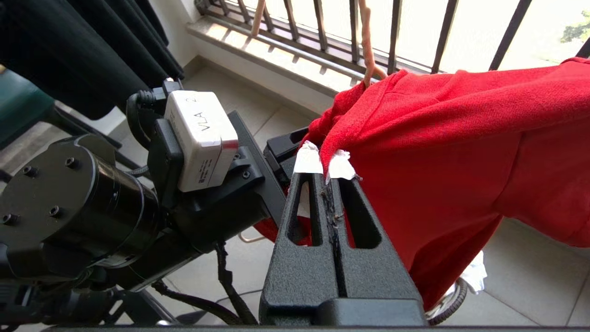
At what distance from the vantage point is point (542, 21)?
586mm

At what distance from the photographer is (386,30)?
849mm

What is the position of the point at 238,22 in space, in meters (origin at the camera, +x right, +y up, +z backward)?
(-0.249, 0.603, -1.254)

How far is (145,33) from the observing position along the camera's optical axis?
652mm

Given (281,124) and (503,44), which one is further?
(281,124)

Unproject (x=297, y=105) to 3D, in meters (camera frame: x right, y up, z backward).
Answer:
(0.001, 0.261, -1.290)

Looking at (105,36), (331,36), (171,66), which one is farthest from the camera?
(331,36)

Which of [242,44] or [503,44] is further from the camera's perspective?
[242,44]

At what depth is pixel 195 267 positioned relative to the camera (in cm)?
111.2

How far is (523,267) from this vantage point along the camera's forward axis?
883mm

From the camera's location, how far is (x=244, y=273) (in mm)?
1048

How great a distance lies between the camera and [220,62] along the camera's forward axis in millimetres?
1499

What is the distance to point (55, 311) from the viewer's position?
50.0cm

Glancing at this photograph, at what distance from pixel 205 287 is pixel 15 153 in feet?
3.246

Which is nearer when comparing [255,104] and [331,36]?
[331,36]

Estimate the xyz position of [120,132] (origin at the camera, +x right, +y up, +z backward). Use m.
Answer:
(-0.884, 0.173, -1.494)

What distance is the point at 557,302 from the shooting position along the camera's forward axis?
32.44 inches

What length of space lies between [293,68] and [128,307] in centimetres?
87.5

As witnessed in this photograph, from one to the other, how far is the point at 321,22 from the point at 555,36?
58.6 cm

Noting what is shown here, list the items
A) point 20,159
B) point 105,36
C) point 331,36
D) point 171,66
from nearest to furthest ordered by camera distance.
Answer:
point 105,36
point 171,66
point 331,36
point 20,159

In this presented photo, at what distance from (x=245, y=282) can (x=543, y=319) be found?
2.880 ft

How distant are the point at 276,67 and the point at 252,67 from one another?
20.8 cm

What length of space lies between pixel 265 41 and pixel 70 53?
843mm
